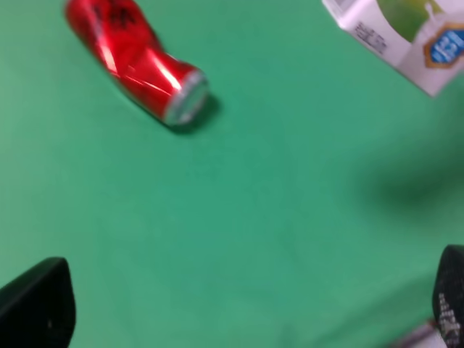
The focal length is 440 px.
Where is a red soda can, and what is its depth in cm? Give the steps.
Location: (134, 58)
Edges: (112, 77), (155, 35)
Size in the image = sqrt((155 - 112)^2 + (77 - 35)^2) = 60 px
Real size: about 5.0 cm
Depth = focal length * real size / size in the image = 440 * 5.0 / 60 = 36.7 cm
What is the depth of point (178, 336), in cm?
31.5
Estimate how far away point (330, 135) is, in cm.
41.1
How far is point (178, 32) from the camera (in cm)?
42.8
